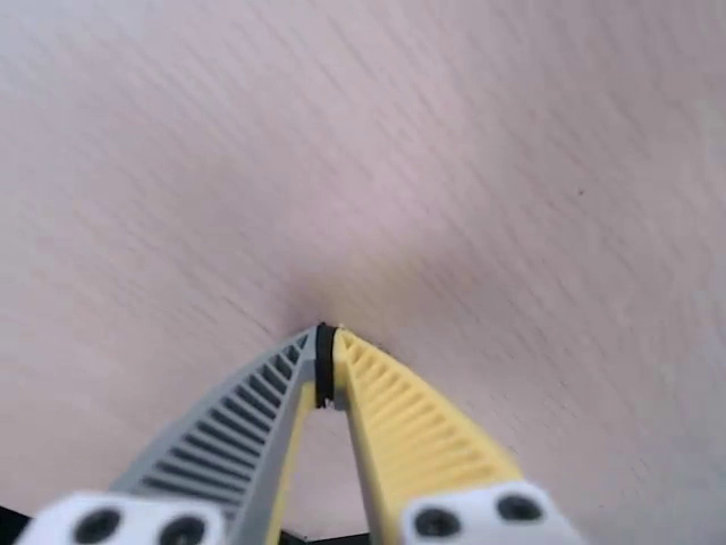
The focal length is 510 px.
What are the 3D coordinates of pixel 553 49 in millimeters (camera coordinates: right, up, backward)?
(30, 32, -77)

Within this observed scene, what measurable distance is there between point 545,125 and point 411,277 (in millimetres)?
39

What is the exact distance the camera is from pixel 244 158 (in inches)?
3.51

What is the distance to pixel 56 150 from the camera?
8.8 centimetres

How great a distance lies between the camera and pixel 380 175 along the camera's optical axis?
0.091 metres

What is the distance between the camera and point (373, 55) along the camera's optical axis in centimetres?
7.8

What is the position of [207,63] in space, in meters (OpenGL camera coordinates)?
(-0.022, 0.031, -0.080)

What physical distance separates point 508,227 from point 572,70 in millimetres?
30

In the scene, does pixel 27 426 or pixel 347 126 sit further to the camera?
pixel 27 426

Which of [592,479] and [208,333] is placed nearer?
[208,333]

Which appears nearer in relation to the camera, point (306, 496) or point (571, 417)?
point (571, 417)

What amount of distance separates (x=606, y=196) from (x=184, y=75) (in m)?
0.076

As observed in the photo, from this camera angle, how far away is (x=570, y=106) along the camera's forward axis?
0.273 feet

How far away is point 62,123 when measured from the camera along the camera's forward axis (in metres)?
0.085

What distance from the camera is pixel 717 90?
3.29 inches

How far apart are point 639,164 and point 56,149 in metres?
0.101

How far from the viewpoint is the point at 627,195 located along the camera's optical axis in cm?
9.5

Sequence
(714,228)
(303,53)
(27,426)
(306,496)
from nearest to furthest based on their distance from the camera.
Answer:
(303,53), (714,228), (27,426), (306,496)

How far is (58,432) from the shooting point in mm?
136

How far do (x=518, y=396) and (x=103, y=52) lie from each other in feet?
0.398

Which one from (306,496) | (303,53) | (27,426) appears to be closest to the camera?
(303,53)

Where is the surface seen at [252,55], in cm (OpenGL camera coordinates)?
(-1.5, 3.2, -7.9)

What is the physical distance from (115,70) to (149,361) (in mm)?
67
